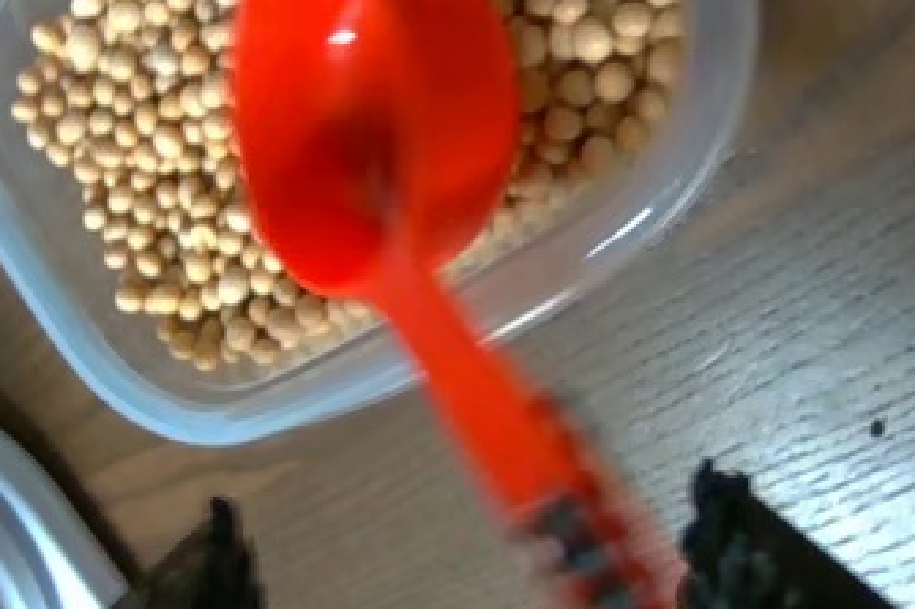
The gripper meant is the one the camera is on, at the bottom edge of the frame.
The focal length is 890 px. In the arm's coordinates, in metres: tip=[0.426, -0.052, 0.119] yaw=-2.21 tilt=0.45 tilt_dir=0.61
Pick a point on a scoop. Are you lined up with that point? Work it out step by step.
Scoop: at (413, 66)
Going straight down, the gripper lands at: (676, 264)
Offset right in the image ≈ -0.029 m
Offset up in the image ≈ 0.049 m
Image right, in the arm's axes = (cos(yaw), sin(yaw)) = (cos(-2.21), sin(-2.21)) = (-0.597, -0.803)
Image up, in the arm's axes = (-sin(yaw), cos(yaw)) = (0.803, -0.597)
Move = offset right * image right + offset up * image up = -0.029 * (-0.597, -0.803) + 0.049 * (0.803, -0.597) = (0.057, -0.006) m
Target = tip + move = (0.426, -0.052) + (0.057, -0.006) = (0.483, -0.058) m
Length of the move = sqrt(0.057^2 + (-0.006)^2) = 0.057 m
Lined up (within 0.02 m)? 0.057 >= 0.02, so no
